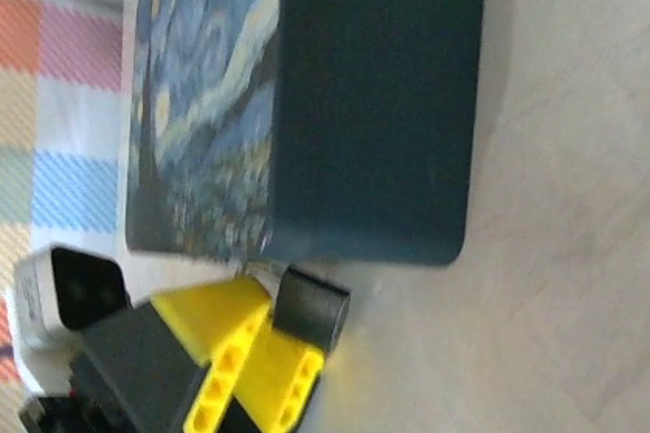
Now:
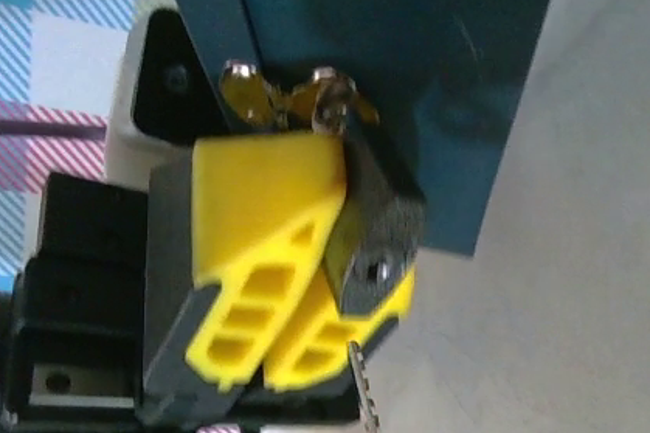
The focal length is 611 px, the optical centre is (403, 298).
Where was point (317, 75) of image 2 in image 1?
moved
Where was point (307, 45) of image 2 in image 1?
moved
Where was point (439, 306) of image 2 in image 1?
hidden
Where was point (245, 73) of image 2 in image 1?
moved
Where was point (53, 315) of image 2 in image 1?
moved
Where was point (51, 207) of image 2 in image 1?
moved
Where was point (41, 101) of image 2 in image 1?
out of view
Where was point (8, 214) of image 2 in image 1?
out of view
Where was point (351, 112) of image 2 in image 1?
moved
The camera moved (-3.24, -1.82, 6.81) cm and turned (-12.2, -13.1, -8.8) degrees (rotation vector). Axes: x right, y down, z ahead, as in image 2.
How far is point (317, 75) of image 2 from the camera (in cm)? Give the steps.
Same point in image 1: it moved, so can't triangulate
Depth ≈ 12.9 cm
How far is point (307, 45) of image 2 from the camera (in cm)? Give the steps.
Same point in image 1: it moved, so can't triangulate
Depth ≈ 12.4 cm
